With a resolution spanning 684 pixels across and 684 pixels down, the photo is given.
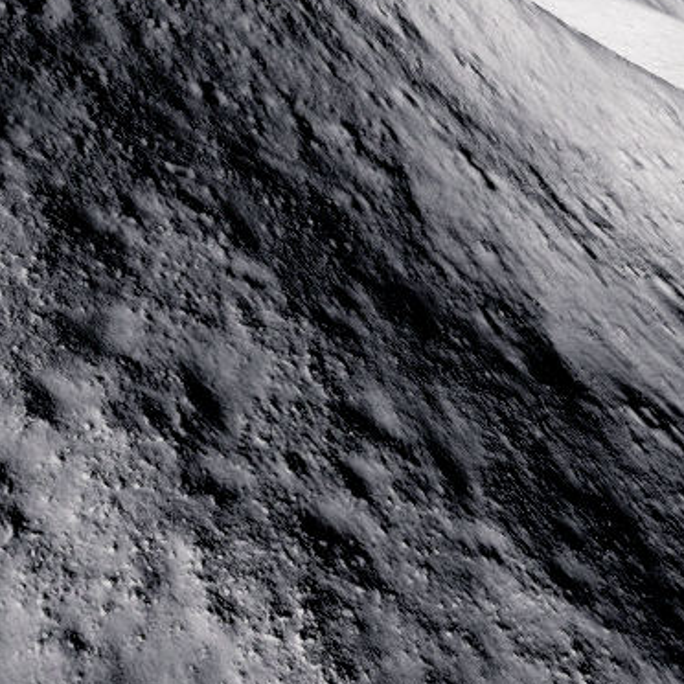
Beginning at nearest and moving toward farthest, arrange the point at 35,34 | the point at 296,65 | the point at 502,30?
the point at 35,34
the point at 296,65
the point at 502,30

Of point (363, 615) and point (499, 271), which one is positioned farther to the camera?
point (499, 271)

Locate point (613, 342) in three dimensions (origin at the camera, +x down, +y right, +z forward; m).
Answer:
(0.02, 8.07, 16.71)

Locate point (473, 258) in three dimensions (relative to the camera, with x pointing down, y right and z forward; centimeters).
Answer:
(-234, 372, 1609)

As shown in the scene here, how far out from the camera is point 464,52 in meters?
29.1

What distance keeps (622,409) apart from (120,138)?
12551 mm

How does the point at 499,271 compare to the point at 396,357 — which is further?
the point at 499,271

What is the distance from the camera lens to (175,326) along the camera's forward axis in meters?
8.93

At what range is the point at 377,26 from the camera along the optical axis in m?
24.9

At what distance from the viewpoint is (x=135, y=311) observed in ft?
28.8

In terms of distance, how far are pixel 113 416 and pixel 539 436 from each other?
7.91 m

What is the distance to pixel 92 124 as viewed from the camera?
36.3 feet

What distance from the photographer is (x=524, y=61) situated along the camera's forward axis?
106 ft

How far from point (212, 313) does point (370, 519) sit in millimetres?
3989

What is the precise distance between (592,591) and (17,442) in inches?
329

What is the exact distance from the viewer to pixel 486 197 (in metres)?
20.0

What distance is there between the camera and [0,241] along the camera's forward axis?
8374mm

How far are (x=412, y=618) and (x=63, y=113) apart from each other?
33.0 feet

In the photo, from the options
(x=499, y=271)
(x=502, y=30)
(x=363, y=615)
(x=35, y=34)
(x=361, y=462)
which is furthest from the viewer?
(x=502, y=30)

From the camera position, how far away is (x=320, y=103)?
17229 millimetres

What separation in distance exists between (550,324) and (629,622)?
8.48 m

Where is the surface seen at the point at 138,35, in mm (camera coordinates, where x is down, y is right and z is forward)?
(-6999, -4554, 13909)

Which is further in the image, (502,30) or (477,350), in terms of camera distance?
(502,30)
